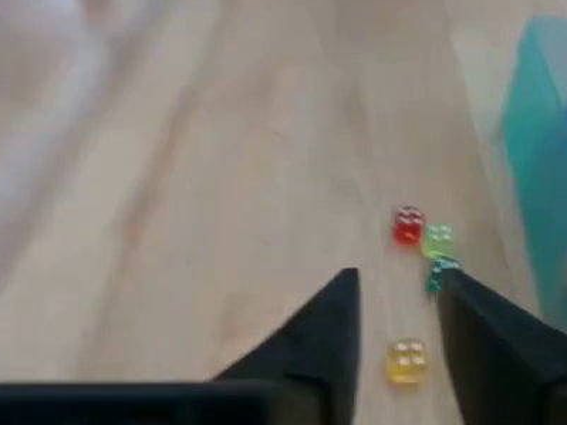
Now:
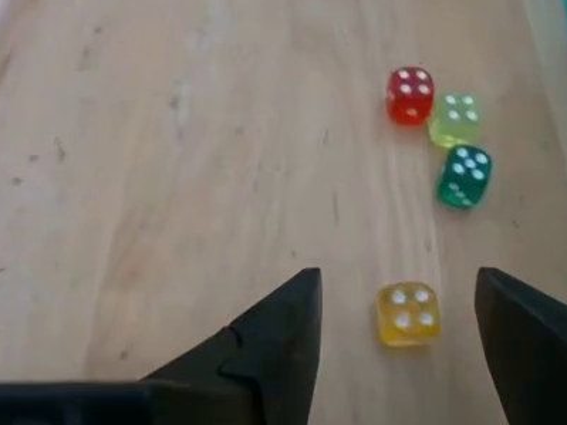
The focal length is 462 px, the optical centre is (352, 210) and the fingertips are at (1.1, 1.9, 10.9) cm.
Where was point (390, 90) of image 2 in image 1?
[394, 221]
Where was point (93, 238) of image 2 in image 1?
[211, 310]
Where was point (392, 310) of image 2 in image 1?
[397, 355]
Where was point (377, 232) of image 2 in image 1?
[386, 308]
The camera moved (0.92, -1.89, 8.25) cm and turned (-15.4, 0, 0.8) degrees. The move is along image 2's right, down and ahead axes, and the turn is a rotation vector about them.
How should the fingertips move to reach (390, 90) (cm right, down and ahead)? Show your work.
Match in image 1: (394, 221)
Lens distortion: small
With the camera's turn undone = (394, 221) rotated by (15.4, 0, -0.8) degrees = (395, 94)
Disparity in x = 395 − 390 = 5 px, too small to triangulate
Estimated depth ≈ 15.6 cm
Right of the camera = (x − centre x) × depth ÷ focal length = (390 − 352) × 15.6 ÷ 462 = 1.3 cm
Down from the camera = (y − centre y) × depth ÷ focal length = (90 − 210) × 15.6 ÷ 462 = -4.1 cm
Offset = (right, down, depth) − fingertips = (1.3, -4.1, 15.6) − (1.1, 1.9, 10.9) = (0.2, -6.0, 4.7) cm
Is that point where the fingertips would close? no
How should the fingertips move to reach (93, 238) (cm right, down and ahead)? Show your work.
Match in image 1: (211, 310)
Lens distortion: small
With the camera's turn undone = (211, 310) rotated by (15.4, 0, -0.8) degrees = (215, 186)
Disparity in x = 215 − 93 = 122 px
Pixels from centre = 215 − 352 = -137 px
Depth = (focal length × move right − pixels from centre × move ahead) ÷ disparity = (462 × 0.92 − (-137) × 8.25) ÷ 122 = (425.04 − (-1130.25)) ÷ 122 = 1555.29 ÷ 122 = 12.7 cm
Right of the camera = (x − centre x) × depth ÷ focal length = (93 − 352) × 12.7 ÷ 462 = -7.1 cm
Down from the camera = (y − centre y) × depth ÷ focal length = (238 − 210) × 12.7 ÷ 462 = 0.8 cm
Offset = (right, down, depth) − fingertips = (-7.1, 0.8, 12.7) − (1.1, 1.9, 10.9) = (-8.2, -1.1, 1.8) cm
Is that point where the fingertips would close? no
